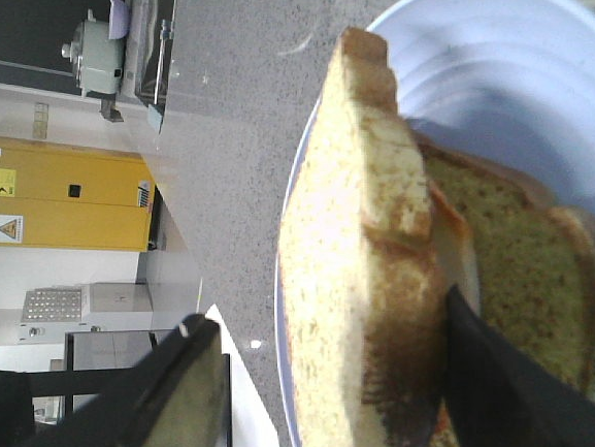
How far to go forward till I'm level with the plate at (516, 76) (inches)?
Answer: 3.2
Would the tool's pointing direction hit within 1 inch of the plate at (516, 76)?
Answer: no
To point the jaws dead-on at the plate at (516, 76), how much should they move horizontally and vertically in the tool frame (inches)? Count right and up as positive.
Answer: (2.5, 2.0)
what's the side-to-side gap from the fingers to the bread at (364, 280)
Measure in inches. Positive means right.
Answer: 0.3
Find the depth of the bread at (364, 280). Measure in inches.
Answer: 4.2
